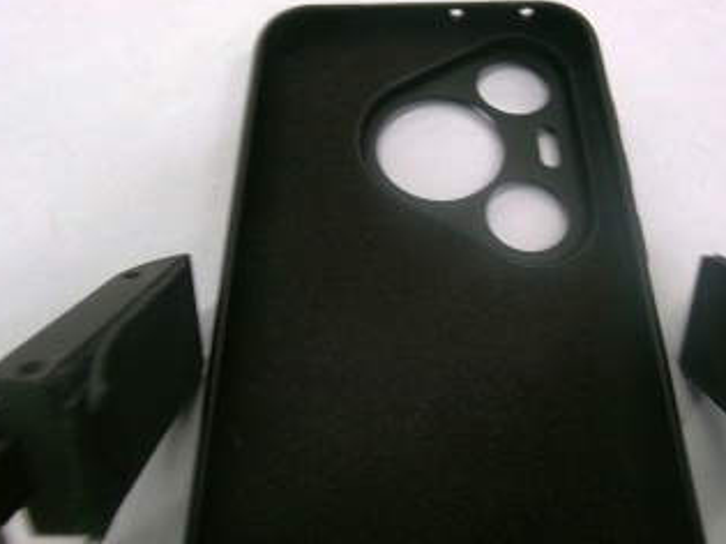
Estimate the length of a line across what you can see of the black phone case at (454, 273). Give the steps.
Real size ≈ 8.5 cm
Endpoints: (224, 273), (648, 273)
Apparent size = 648 − 224 = 424 px
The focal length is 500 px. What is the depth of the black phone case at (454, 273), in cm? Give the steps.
Distance = focal length × real size ÷ apparent size = 500 × 8.5 ÷ 424 = 10.0 cm
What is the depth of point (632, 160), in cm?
11.6
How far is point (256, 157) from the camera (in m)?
0.111
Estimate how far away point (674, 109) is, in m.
0.121
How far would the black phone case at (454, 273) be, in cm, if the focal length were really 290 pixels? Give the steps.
Distance = focal length × real size ÷ apparent size = 290 × 8.5 ÷ 424 = 5.8 cm
